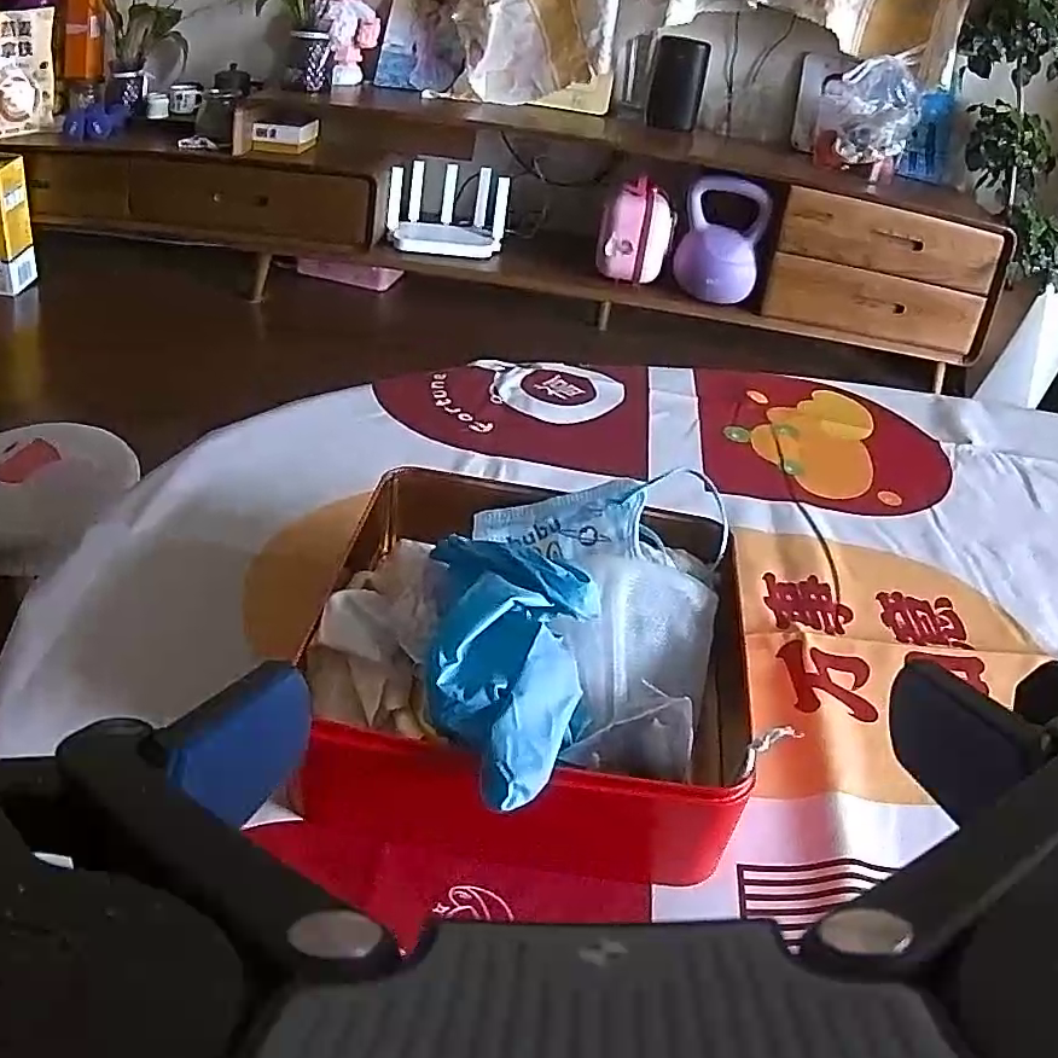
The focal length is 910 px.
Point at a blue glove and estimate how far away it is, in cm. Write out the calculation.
Location: (505, 691)
Opposite edges: (425, 667), (580, 684)
Size in the image = sqrt((580 - 425)**2 + (684 - 667)**2) = 156 px
Actual size ~ 5.7 cm
Distance = focal length * actual size / size in the image = 910 * 5.7 / 156 = 33.2 cm
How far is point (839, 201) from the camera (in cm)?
175.5
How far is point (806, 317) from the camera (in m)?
1.88
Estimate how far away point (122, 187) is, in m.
1.75
